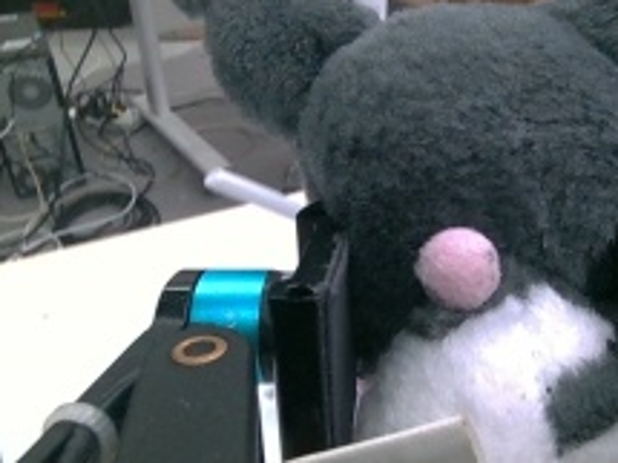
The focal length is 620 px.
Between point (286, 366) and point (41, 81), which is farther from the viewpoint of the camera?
point (41, 81)

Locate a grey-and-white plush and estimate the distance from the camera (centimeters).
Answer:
(467, 306), 8.3 centimeters

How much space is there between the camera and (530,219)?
0.273ft

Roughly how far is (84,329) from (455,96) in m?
0.27

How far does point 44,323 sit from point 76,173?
1.34 meters

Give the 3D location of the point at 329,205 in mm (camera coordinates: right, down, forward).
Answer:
(3, -4, 96)

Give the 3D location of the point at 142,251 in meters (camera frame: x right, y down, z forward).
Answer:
(-0.091, 0.011, 0.368)

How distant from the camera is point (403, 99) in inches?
3.35

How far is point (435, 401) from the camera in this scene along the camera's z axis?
0.08m

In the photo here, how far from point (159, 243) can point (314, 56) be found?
289 millimetres

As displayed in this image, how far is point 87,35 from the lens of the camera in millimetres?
2391

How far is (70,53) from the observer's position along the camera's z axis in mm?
2206

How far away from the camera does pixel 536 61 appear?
0.09 meters

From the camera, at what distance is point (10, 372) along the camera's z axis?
29.4 centimetres

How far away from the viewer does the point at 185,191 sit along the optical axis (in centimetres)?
159.8

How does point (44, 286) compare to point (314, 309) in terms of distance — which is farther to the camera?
point (44, 286)

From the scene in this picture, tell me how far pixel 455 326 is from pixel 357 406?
1.9cm

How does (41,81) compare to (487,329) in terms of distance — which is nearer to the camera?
(487,329)
